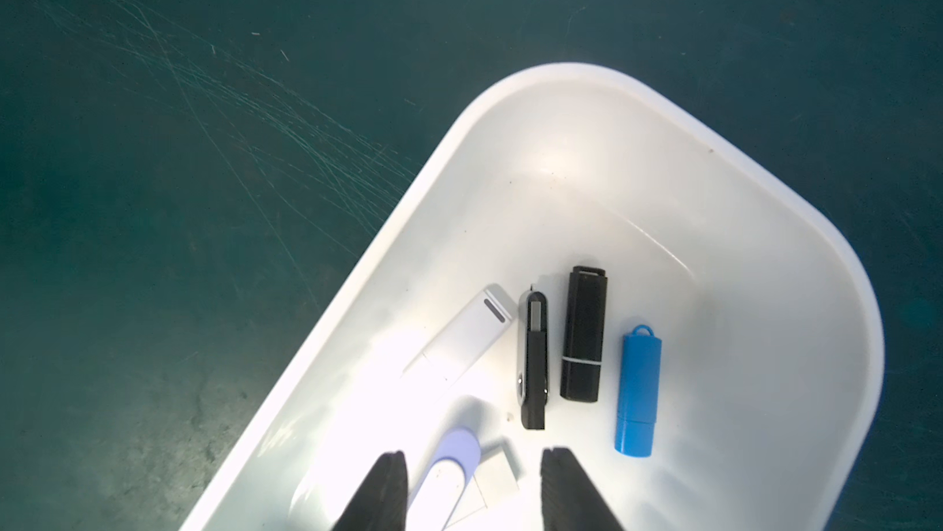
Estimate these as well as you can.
L/R of the box near (x=811, y=218) w.r.t. gripper:
right
Fingers up or down in cam image for the box near (x=811, y=218):
up
sensor-to-box near (x=811, y=218) distance (centimeters):
13.5
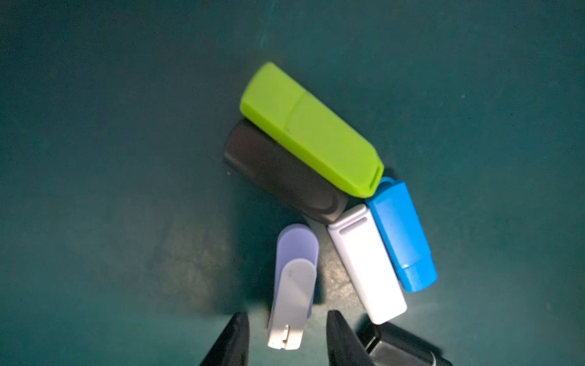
Fingers up or down in cam image for the pale swivel cap:
up
sensor-to-pale swivel cap distance (centimeters):
8.6
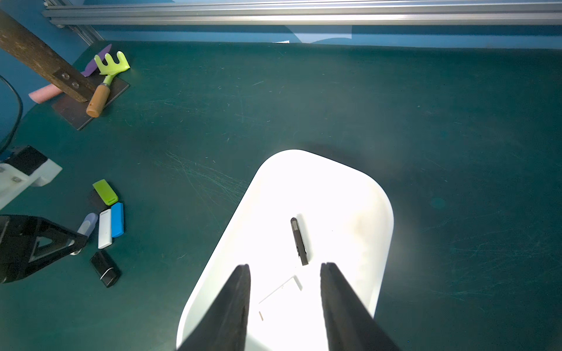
sensor-to-thin black drive distance (centimeters):
26.6
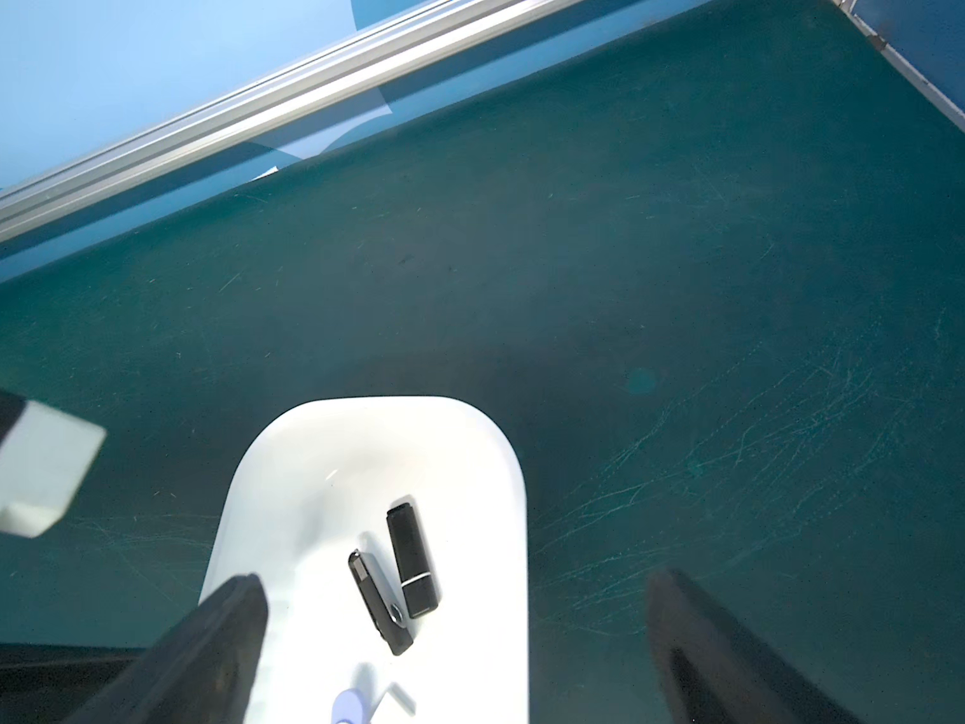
sensor-to-white-lilac swivel drive near (x=352, y=717) distance (centimeters):
23.1
